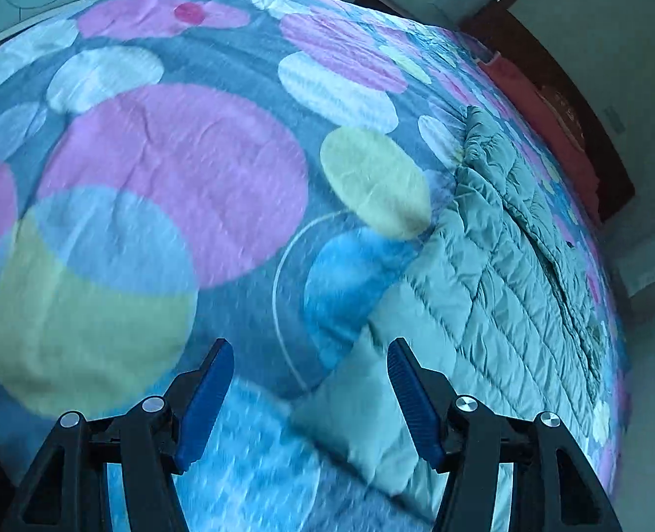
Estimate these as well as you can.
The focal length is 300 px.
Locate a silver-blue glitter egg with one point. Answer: no silver-blue glitter egg in view
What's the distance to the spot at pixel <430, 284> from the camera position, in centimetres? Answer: ~18.0 centimeters
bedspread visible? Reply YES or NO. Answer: YES
